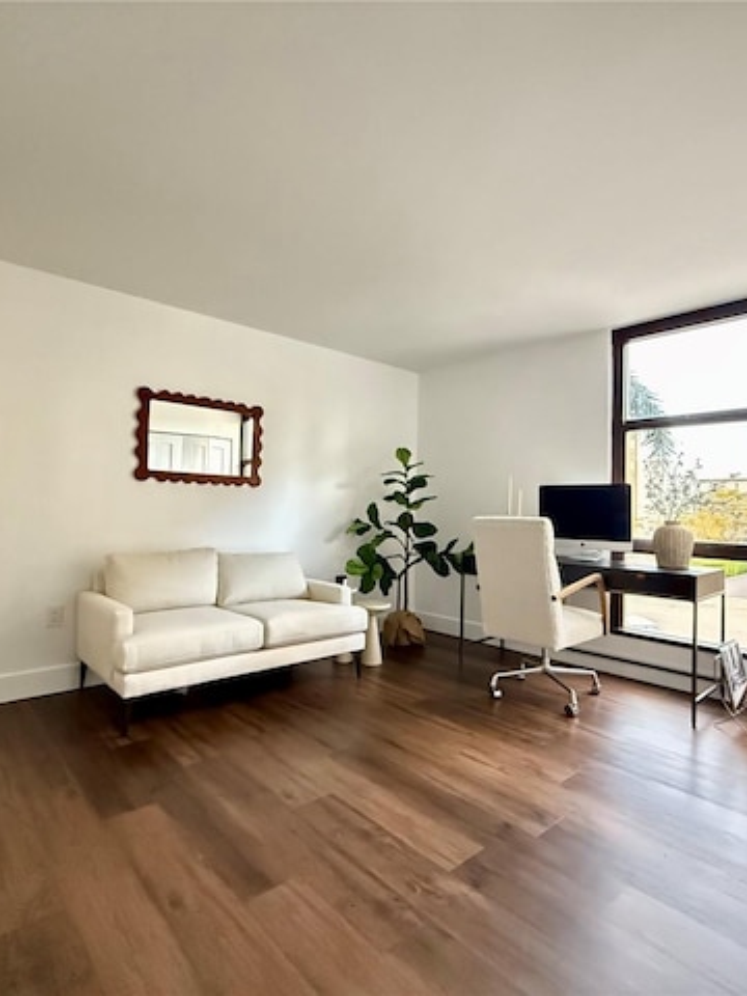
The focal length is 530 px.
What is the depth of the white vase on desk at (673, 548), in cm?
310.2
